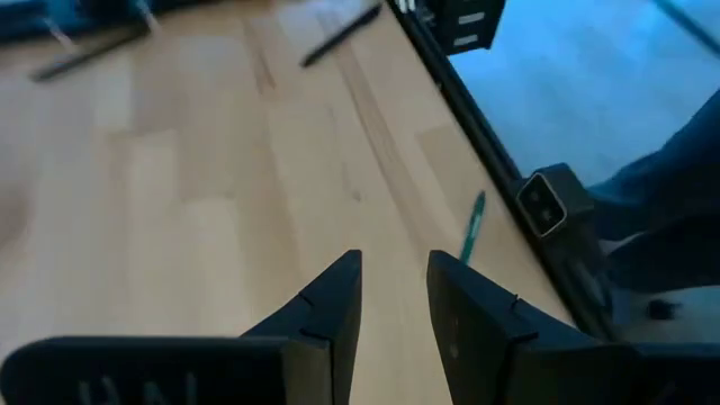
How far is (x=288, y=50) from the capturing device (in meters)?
0.442

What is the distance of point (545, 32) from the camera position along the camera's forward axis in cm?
163.4

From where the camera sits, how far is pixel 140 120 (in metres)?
0.395

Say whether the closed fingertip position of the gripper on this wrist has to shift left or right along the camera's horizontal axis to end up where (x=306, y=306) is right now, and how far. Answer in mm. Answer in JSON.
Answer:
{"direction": "left", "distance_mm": 21}

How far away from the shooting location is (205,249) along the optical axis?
0.320 meters

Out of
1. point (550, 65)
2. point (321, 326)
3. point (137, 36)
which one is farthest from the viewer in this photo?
point (550, 65)

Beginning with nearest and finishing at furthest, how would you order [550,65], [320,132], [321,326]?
[321,326], [320,132], [550,65]

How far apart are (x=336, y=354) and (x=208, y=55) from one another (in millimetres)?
471

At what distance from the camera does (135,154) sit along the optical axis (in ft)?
1.225

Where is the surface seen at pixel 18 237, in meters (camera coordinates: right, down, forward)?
(-0.317, 0.029, 0.332)

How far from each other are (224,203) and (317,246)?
0.101 meters

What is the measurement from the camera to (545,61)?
154.0cm

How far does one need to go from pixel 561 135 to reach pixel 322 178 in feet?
4.195

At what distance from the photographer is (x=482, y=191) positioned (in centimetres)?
33.6

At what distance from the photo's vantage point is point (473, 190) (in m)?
0.340

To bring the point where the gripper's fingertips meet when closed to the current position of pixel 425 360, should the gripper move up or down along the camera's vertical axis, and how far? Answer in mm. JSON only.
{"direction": "down", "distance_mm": 96}

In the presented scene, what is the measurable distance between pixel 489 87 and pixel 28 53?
141.1 centimetres

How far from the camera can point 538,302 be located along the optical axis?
0.289 meters

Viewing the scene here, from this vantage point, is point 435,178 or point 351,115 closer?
point 435,178

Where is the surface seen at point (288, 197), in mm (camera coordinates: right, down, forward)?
(-70, -9, 342)

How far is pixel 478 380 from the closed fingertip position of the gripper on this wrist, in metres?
0.042

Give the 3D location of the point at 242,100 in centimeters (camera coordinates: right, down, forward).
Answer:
(-13.4, -11.8, 40.4)

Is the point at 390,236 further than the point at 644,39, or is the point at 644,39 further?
the point at 644,39

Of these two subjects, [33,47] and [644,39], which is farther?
[644,39]

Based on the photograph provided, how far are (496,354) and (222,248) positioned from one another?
0.295 metres

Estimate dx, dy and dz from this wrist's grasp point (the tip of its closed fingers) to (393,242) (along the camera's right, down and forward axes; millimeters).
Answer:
(16, 12, 207)

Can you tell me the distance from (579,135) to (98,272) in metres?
1.489
